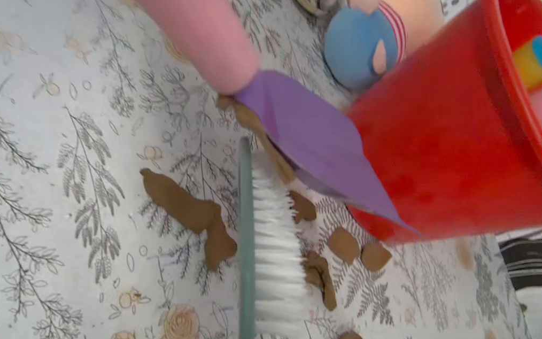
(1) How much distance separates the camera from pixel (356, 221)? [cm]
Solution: Roughly 38.1 centimeters from the viewpoint.
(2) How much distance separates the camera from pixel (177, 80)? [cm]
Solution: Roughly 30.3 centimeters.
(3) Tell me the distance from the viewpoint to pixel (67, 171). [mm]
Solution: The camera is 224 millimeters from pixel (67, 171).
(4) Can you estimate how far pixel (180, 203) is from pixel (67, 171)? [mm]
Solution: About 78 millimeters apart.
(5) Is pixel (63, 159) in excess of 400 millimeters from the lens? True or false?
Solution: false
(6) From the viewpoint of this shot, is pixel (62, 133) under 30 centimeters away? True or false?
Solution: true
